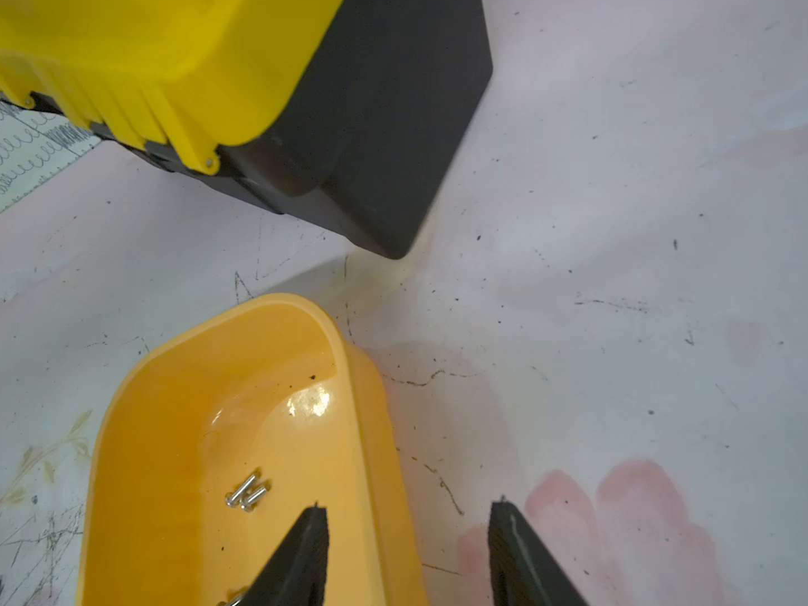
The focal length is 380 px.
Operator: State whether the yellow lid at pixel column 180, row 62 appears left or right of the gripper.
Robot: left
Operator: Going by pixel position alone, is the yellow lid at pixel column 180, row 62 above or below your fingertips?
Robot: above
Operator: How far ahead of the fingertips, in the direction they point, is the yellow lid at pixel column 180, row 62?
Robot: around 6 centimeters
